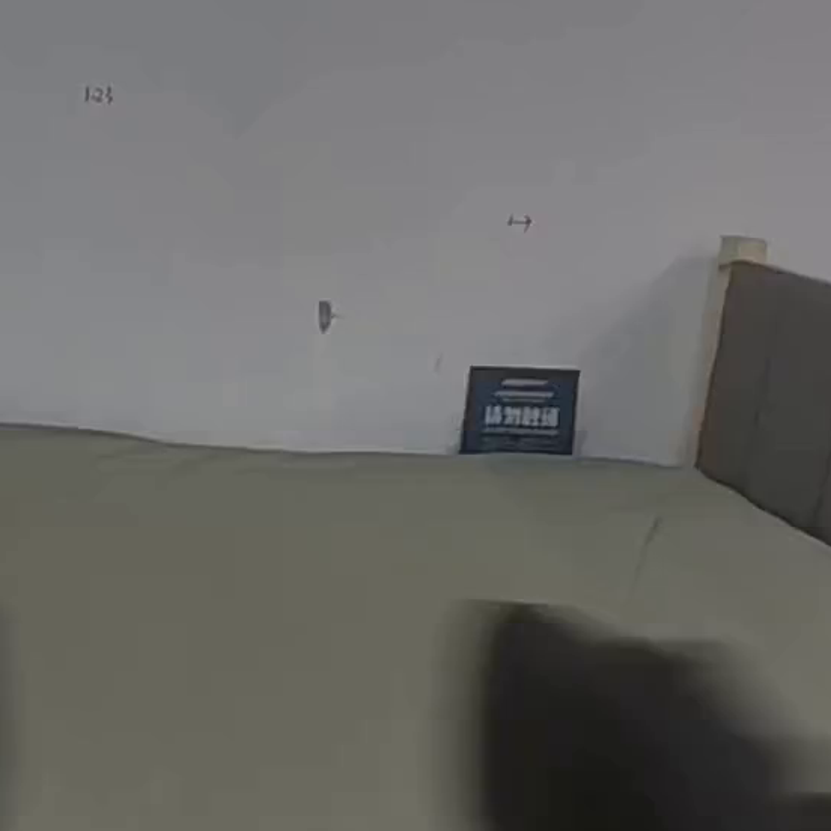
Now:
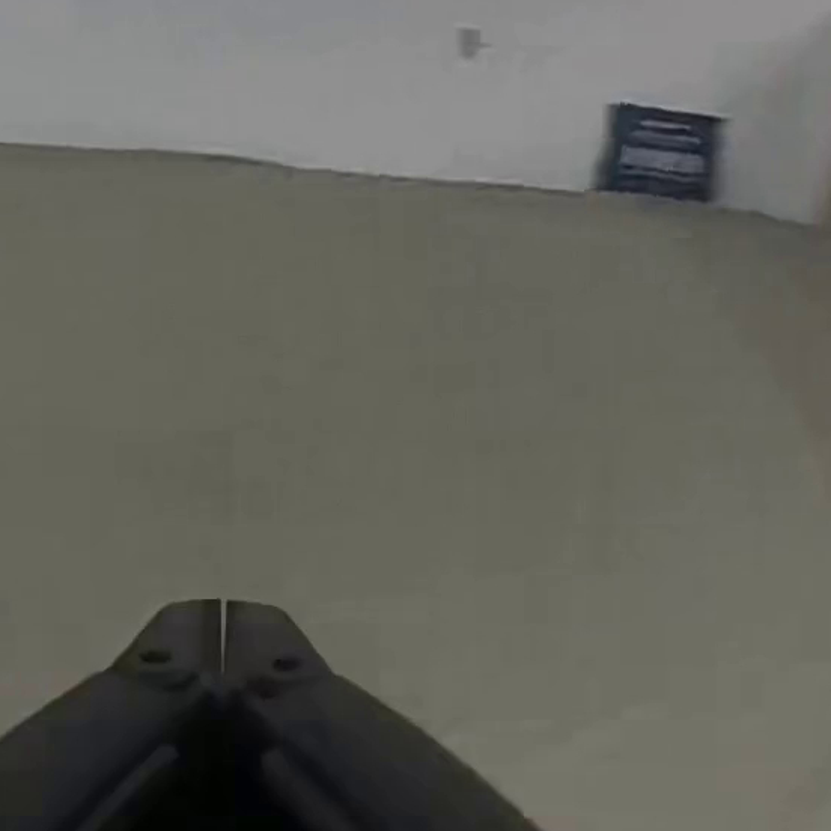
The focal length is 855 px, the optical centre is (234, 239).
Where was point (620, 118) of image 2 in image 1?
[483, 379]
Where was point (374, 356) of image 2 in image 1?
[227, 654]
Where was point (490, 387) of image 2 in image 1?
[342, 682]
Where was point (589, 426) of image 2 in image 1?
[441, 717]
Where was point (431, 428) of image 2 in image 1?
[284, 730]
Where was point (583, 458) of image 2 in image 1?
[435, 751]
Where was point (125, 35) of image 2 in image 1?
out of view
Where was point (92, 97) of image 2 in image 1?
out of view
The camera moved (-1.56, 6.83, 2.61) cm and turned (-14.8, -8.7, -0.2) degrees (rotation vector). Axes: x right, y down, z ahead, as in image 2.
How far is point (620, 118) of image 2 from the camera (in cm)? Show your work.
Same point in image 1: (483, 379)
Lens distortion: too large to triangulate
Estimated depth ≈ 112.2 cm
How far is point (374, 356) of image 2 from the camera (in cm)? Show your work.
Same point in image 1: (227, 654)
Lens distortion: too large to triangulate
Estimated depth ≈ 67.7 cm
